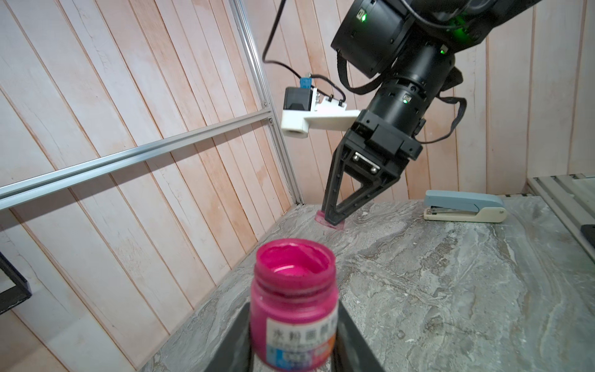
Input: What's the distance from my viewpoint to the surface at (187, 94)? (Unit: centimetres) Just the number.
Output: 56.7
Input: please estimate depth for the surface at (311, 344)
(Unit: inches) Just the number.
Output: 2.6
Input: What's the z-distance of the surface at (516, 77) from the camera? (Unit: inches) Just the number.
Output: 18.8
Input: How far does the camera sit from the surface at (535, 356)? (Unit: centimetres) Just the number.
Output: 24.8
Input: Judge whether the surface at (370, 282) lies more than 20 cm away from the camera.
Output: Yes.
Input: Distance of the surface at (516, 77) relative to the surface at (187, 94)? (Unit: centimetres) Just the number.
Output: 80.6
